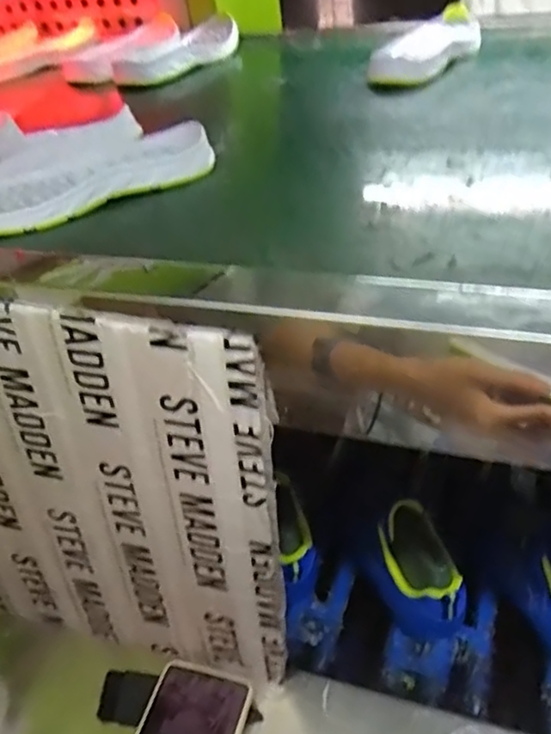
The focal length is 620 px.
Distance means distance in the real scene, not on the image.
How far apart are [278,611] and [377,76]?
1.852 feet

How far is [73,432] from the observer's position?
1.448 feet

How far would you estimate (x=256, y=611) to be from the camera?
472 mm

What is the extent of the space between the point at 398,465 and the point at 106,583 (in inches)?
12.04

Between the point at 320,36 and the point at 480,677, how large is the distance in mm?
838

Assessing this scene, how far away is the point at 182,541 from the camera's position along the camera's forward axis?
455 millimetres

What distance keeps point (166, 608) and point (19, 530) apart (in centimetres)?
14.1

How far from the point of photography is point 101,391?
41.1cm

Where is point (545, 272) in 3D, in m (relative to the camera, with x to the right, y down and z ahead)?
(0.154, -0.053, 0.349)

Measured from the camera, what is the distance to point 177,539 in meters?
0.457

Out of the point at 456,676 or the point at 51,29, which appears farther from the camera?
the point at 51,29

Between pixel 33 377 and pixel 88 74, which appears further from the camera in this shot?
pixel 88 74

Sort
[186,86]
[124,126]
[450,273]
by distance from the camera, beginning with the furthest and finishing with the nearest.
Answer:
[186,86]
[124,126]
[450,273]

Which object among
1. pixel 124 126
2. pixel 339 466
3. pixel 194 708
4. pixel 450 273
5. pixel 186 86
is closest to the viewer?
pixel 450 273

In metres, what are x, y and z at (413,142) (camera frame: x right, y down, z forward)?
(0.119, -0.192, 0.535)

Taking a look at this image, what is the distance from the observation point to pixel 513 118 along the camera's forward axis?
1.800ft

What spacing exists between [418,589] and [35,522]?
33.0 cm

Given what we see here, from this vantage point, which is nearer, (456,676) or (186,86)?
(456,676)

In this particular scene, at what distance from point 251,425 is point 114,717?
12.34 inches

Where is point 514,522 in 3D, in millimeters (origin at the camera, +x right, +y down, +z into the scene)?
(246, 160, 620)

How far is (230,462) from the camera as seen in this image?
39.7cm

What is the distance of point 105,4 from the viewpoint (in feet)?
3.418

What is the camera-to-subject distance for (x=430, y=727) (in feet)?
1.541
